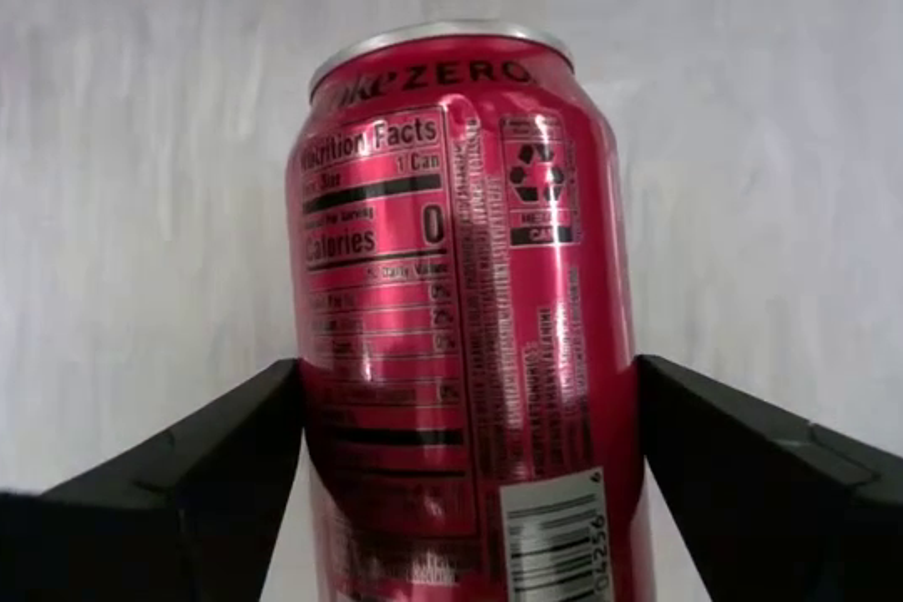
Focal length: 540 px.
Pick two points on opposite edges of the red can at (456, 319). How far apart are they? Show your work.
Physical size ≈ 5.4 cm
Endpoints: (298, 333), (630, 304)
Size in pixels = √((630 − 298)² + (333 − 304)²) = 333 px
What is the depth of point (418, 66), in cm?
7.9
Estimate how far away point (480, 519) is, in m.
0.07
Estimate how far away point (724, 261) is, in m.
0.13
